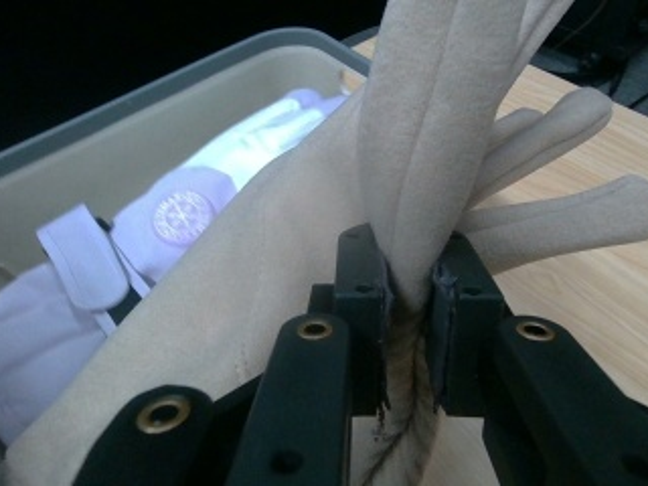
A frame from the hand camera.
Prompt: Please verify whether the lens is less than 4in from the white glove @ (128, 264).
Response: No

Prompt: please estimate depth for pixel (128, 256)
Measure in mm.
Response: 220mm, roughly.

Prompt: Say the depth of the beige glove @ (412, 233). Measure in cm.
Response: Depth: 8.8cm.

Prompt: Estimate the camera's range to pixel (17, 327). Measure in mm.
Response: About 206mm from the camera.

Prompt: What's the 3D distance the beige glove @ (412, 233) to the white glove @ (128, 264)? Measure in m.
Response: Estimated: 0.169m.

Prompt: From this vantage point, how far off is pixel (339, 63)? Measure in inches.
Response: 12.2in.

